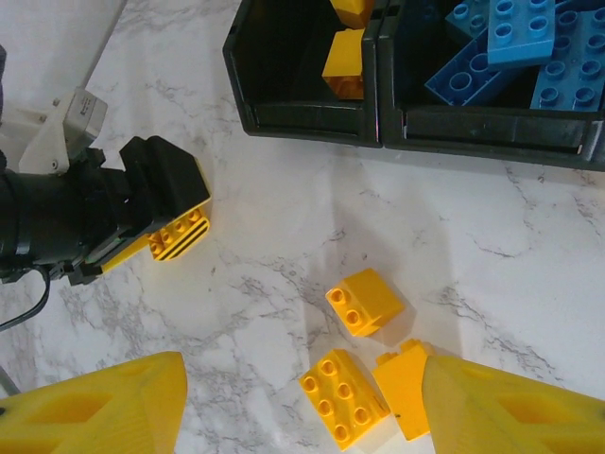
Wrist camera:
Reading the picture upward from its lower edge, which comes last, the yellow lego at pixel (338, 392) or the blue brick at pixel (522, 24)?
The blue brick
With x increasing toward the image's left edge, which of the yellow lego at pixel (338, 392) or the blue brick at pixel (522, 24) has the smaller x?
The blue brick
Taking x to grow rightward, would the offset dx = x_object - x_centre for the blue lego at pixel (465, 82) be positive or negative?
Positive
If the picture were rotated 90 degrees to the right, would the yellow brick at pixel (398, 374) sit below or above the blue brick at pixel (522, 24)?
Above
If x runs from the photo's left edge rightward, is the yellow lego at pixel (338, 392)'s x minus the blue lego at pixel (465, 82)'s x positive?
No
